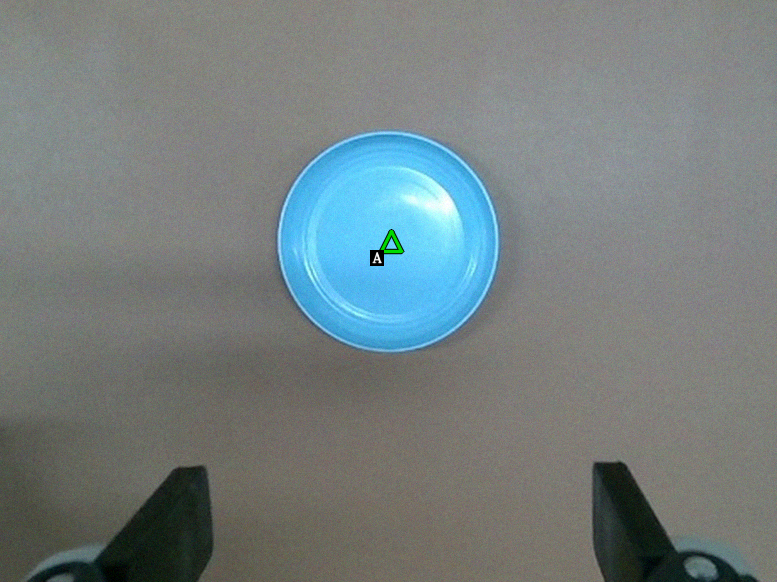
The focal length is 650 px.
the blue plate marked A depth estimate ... 59.9 cm
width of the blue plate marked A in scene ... 19.9 cm
